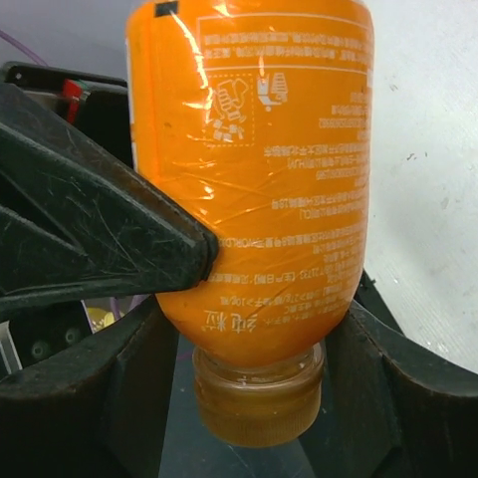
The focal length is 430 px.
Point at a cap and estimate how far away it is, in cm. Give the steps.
Location: (259, 402)
Edges: (197, 398), (320, 394)
Apparent span = √((320 - 197)² + (398 - 394)²) = 123 px
True span ≈ 3.6 cm
Depth = focal length · true span / apparent span = 430 · 3.6 / 123 = 12.6 cm
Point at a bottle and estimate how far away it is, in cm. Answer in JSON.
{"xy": [250, 69], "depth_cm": 9.1}
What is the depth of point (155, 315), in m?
0.111
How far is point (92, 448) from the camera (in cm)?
6.2
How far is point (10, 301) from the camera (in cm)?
12.0
